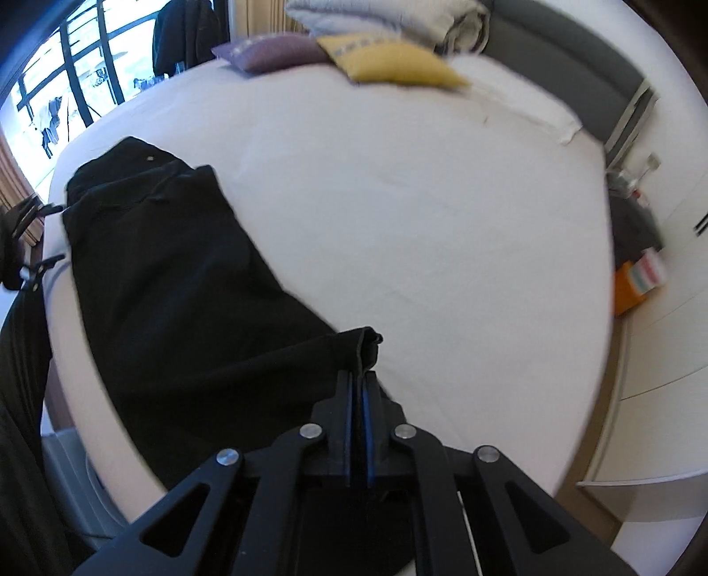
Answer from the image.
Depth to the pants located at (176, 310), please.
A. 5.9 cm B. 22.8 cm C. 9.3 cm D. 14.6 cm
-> B
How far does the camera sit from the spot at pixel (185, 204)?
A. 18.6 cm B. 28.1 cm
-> B
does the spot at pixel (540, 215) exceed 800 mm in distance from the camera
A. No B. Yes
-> A
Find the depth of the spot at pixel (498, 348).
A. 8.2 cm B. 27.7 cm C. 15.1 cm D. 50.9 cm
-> B
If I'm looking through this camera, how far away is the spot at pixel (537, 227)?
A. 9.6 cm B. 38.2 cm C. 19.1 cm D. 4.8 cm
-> B
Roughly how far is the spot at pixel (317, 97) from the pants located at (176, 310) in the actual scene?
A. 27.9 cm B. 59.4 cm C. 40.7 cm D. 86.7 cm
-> B
